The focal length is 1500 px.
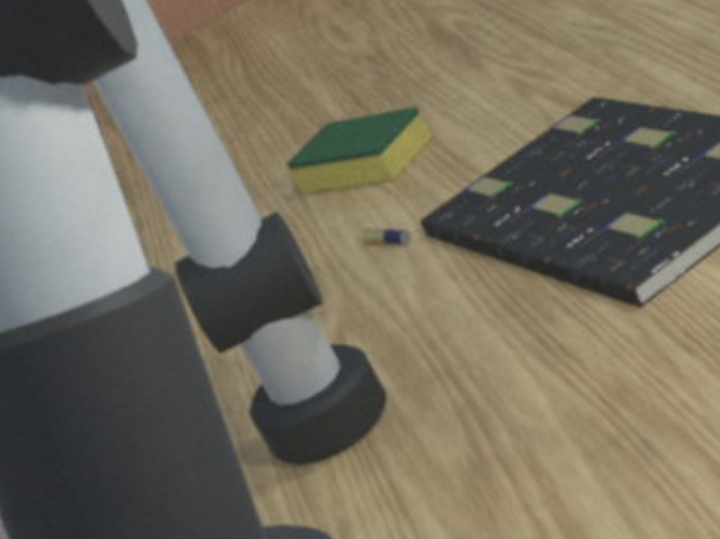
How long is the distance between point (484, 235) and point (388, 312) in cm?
8.1

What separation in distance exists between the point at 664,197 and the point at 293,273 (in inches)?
9.79

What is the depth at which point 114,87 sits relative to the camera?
802 millimetres

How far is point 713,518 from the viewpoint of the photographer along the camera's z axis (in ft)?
2.213

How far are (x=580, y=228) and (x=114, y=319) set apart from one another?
0.655 meters

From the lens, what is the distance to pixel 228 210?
82.3cm

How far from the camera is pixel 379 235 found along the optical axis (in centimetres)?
107.9

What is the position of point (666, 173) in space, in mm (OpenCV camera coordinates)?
(192, -60, 951)

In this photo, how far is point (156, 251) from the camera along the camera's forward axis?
128.2 cm

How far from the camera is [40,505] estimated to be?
1.041ft

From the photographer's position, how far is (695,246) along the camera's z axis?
86.7 centimetres

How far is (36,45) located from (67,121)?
2.0 centimetres

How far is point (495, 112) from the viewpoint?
3.950 feet

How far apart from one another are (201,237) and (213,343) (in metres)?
0.061

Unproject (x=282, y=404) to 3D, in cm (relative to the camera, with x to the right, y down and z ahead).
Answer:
(-4.5, 7.8, 87.0)

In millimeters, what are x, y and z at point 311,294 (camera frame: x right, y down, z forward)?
(-27, 14, 833)

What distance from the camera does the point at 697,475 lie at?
706 mm
